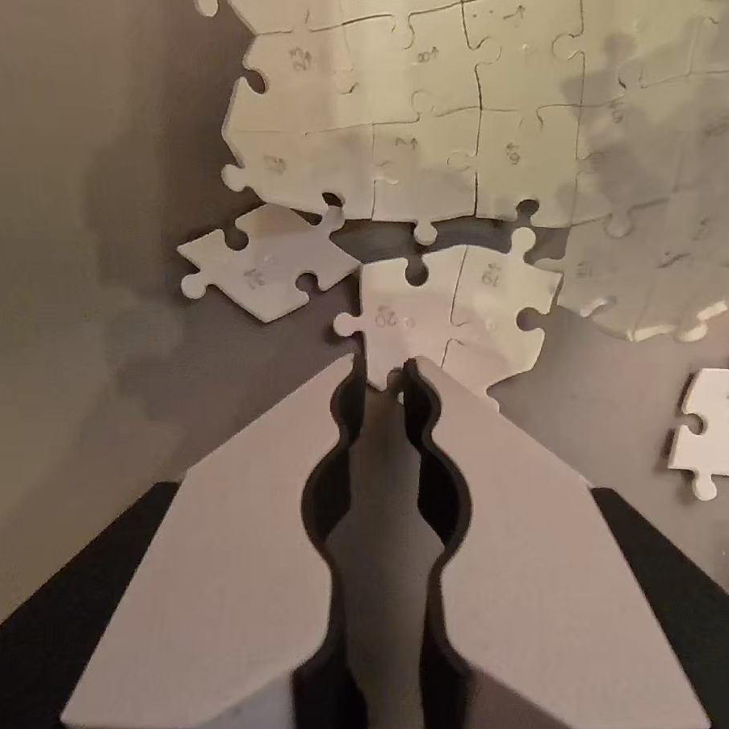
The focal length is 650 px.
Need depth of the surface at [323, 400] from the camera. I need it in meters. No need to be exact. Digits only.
0.11

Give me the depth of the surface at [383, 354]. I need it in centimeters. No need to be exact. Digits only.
16

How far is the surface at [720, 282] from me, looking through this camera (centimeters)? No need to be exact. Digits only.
12

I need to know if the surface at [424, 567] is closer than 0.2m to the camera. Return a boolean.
True

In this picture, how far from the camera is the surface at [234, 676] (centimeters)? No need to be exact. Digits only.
7

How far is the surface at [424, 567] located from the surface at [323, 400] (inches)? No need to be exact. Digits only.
2

